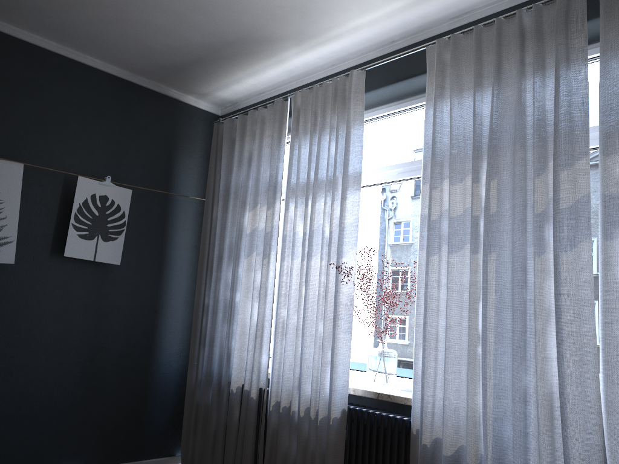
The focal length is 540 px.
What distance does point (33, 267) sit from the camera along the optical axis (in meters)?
3.59

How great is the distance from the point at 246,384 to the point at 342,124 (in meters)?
1.85

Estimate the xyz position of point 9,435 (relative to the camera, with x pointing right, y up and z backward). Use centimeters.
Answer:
(-192, -125, -343)

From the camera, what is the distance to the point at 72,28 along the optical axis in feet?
11.6

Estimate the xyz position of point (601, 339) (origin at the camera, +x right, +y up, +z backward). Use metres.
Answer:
(1.18, -0.40, -2.16)

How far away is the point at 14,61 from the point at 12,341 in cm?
186

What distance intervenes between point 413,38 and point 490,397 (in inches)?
84.8

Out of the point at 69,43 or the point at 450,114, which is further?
the point at 69,43

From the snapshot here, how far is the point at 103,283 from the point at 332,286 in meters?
1.79

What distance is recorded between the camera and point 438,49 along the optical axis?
2897mm

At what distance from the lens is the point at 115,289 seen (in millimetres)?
3981

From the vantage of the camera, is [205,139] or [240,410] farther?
[205,139]

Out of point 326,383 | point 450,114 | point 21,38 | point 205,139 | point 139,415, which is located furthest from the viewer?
point 205,139

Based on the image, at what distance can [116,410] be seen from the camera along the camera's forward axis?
3.94 m

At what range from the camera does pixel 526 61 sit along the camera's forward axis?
257 cm

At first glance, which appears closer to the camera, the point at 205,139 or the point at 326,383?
the point at 326,383

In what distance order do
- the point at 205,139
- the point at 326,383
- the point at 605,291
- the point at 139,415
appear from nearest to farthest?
the point at 605,291
the point at 326,383
the point at 139,415
the point at 205,139

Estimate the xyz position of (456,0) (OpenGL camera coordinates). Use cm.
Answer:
(80, 132, -294)

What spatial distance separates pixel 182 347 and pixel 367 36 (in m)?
2.74

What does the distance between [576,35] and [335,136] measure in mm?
1428

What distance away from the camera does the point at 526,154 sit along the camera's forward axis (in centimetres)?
248

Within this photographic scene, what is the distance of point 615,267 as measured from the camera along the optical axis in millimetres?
2152

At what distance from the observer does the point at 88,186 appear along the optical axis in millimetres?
3773
